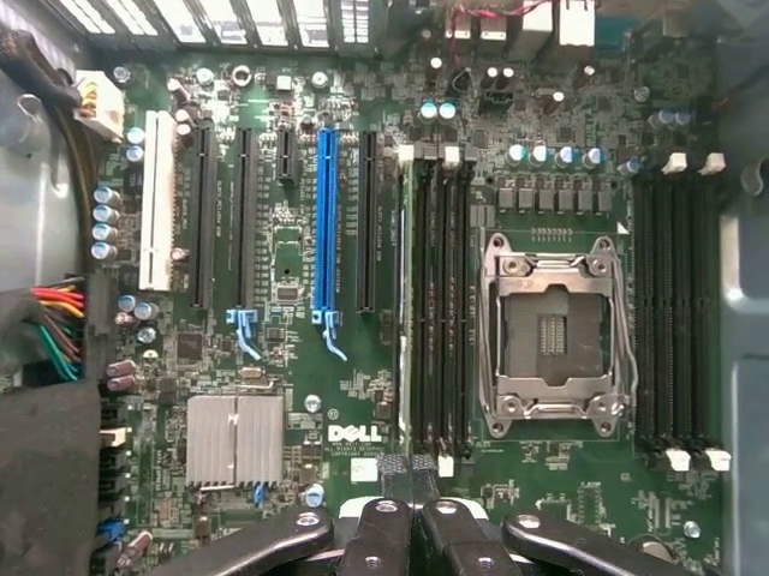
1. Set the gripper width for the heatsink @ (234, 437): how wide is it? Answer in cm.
4.4 cm.
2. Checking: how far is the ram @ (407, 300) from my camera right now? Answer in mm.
219 mm.
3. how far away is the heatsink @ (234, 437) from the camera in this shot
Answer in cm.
22.7 cm.
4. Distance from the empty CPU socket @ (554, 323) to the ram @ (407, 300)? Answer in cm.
8.1 cm.
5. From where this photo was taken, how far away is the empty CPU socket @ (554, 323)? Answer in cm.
24.2 cm.
